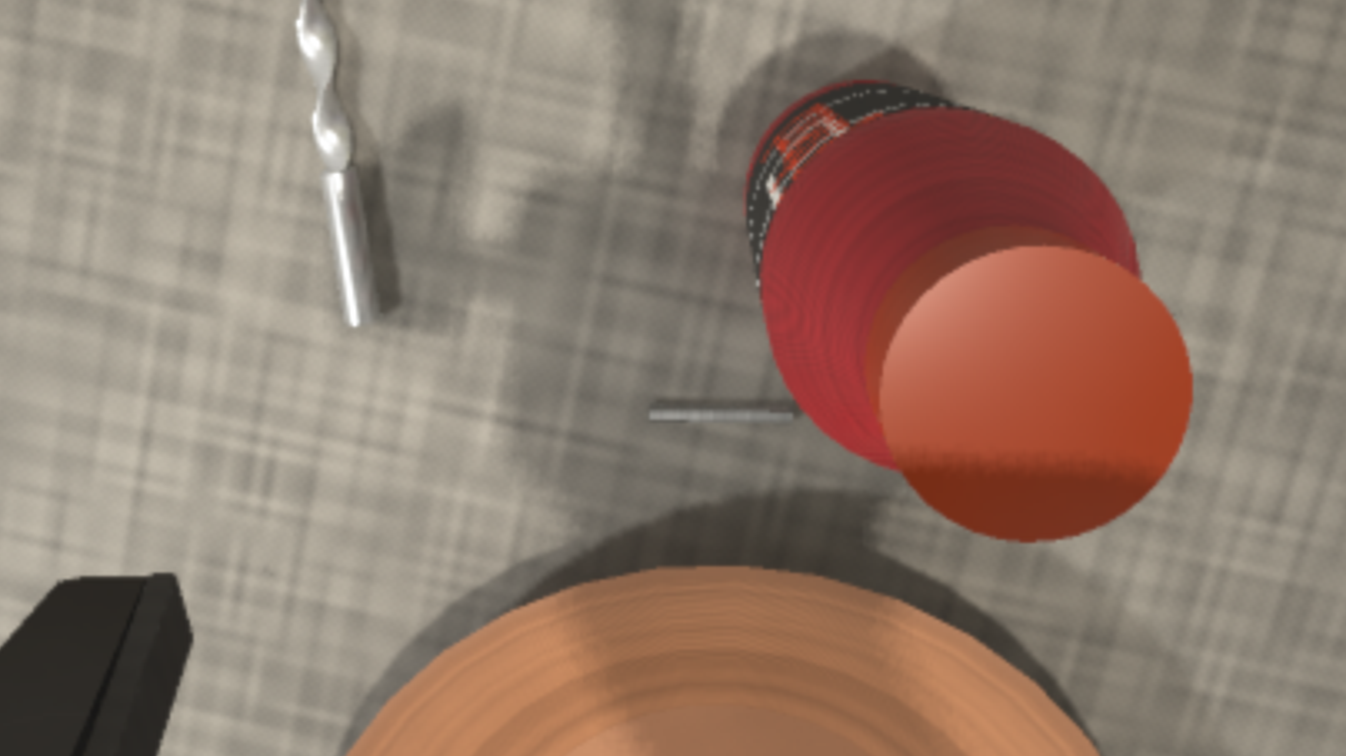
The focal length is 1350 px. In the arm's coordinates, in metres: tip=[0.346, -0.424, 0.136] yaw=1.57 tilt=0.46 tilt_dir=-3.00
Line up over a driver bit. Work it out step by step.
Driver bit: pixel (717, 414)
Going straight down, the gripper lands at: (820, 339)
Error right in the image ≈ -0.010 m
Error up in the image ≈ -0.045 m
Image right, in the arm's axes = (cos(yaw), sin(yaw)) = (cos(1.57), sin(1.57)) = (0.001, 1.000)
Image up, in the arm's axes = (-sin(yaw), cos(yaw)) = (-1.000, 0.001)
Move = error right × image right + error up × image up = -0.010 × (0.001, 1.000) + (-0.045) × (-1.000, 0.001) = (0.045, -0.010) m
Target = tip + move = (0.346, -0.424) + (0.045, -0.010) = (0.391, -0.434) m
Length of the move = √(0.045² + (-0.010)²) = 0.046 m
Lined up before the move (within 0.02 m)? 0.046 ≥ 0.02, so no
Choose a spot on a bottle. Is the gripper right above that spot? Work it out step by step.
Bottle: pixel (977, 331)
Going straight down, the gripper lands at: (820, 339)
Error right in the image ≈ 0.013 m
Error up in the image ≈ 0.008 m
Image right, in the arm's axes = (cos(yaw), sin(yaw)) = (cos(1.57), sin(1.57)) = (0.001, 1.000)
Image up, in the arm's axes = (-sin(yaw), cos(yaw)) = (-1.000, 0.001)
Move = error right × image right + error up × image up = 0.013 × (0.001, 1.000) + 0.008 × (-1.000, 0.001) = (-0.008, 0.013) m
Target = tip + move = (0.346, -0.424) + (-0.008, 0.013) = (0.338, -0.411) m
Length of the move = √((-0.008)² + 0.013²) = 0.015 m
Lined up (within 0.02 m)? 0.015 < 0.02, so yes
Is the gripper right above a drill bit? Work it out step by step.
Drill bit: pixel (338, 161)
Going straight down, the gripper lands at: (820, 339)
Error right in the image ≈ -0.090 m
Error up in the image ≈ 0.008 m
Image right, in the arm's axes = (cos(yaw), sin(yaw)) = (cos(1.57), sin(1.57)) = (0.001, 1.000)
Image up, in the arm's axes = (-sin(yaw), cos(yaw)) = (-1.000, 0.001)
Move = error right × image right + error up × image up = -0.090 × (0.001, 1.000) + 0.008 × (-1.000, 0.001) = (-0.008, -0.090) m
Target = tip + move = (0.346, -0.424) + (-0.008, -0.090) = (0.338, -0.514) m
Length of the move = √((-0.008)² + (-0.090)²) = 0.090 m
Lined up (within 0.02 m)? 0.090 ≥ 0.02, so no
